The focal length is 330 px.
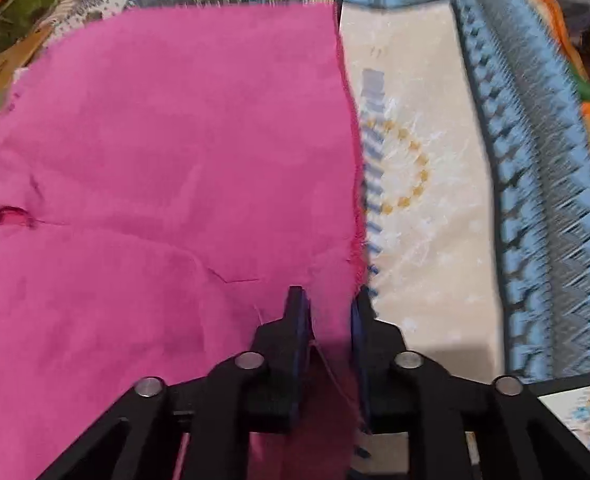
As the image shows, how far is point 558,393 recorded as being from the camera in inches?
4.10

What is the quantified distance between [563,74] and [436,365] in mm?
228

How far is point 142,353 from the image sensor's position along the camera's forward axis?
124 millimetres

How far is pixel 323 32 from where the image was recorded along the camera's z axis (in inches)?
7.84

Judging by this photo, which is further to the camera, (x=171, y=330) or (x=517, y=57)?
(x=517, y=57)

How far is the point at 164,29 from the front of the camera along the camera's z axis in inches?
7.64

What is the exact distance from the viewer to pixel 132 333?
12.7cm

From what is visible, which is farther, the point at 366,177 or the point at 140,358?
the point at 366,177

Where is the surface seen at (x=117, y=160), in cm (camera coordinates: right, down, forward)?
(-10.0, -4.2, 16.1)

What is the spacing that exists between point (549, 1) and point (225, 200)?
1.040 ft

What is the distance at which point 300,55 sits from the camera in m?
0.19

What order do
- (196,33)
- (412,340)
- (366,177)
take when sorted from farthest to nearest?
(196,33) > (366,177) > (412,340)

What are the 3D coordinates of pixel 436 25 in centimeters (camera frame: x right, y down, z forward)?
(10.4, -16.1, 19.0)

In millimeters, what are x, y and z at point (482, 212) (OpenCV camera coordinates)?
(93, -13, 143)

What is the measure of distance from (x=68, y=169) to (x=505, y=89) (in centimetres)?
27.7

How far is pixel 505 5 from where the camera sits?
180 millimetres

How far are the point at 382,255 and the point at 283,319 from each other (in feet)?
0.20

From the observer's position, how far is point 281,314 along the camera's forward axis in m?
0.13

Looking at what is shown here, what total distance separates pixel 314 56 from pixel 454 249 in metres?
0.15

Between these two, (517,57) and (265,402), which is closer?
(265,402)

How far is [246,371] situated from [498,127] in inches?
7.19

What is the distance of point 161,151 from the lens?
0.16 meters

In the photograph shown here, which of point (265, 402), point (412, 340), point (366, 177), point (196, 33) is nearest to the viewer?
point (265, 402)
